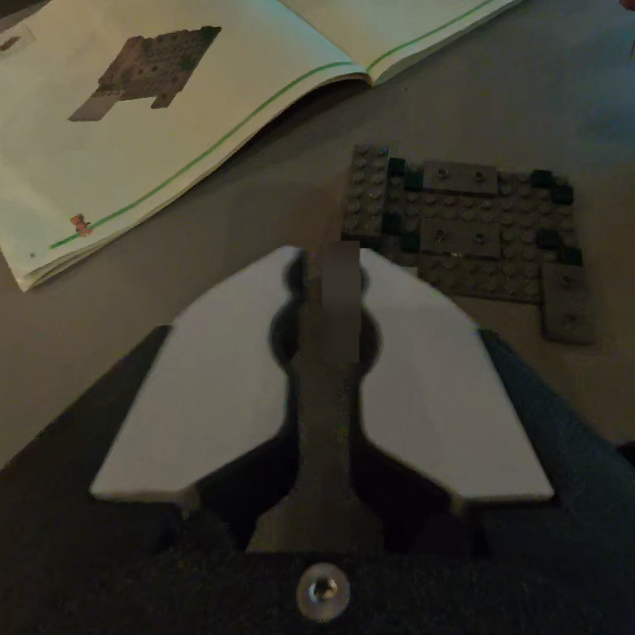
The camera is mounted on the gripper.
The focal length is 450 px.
Q1. Give me the depth of the flat grey lego build at x=461, y=213. Use a full sentence.
A1. The flat grey lego build at x=461, y=213 sits 18.8 centimetres from the camera.

Q2. what depth is the open instruction booklet at x=202, y=76 at
Use a full sentence.
A2. In camera coordinates, the open instruction booklet at x=202, y=76 has a depth of 21.5 centimetres.

Q3. closest to cam between the spot at pixel x=403, y=181 and the spot at pixel x=552, y=396? Use a full sentence.
A3. In the depth comparison of the spot at pixel x=403, y=181 and the spot at pixel x=552, y=396, the closer one is the spot at pixel x=552, y=396.

Q4. Length of the straight line joining the flat grey lego build at x=461, y=213 and the spot at pixel x=552, y=396? Use a full sentence.
A4. The straight-line distance between the flat grey lego build at x=461, y=213 and the spot at pixel x=552, y=396 is 12.5 centimetres.

Q5. From where this photo was taken, how far away is the spot at pixel x=253, y=258? Use a full sentence.
A5. The z-distance from the camera to the spot at pixel x=253, y=258 is 19.0 centimetres.

Q6. I need the depth offset of the spot at pixel x=4, y=448 relative to the spot at pixel x=212, y=338, please. Use a full sentence.
A6. Measured from the camera, the spot at pixel x=4, y=448 sits behind the spot at pixel x=212, y=338 by 7.3 centimetres.

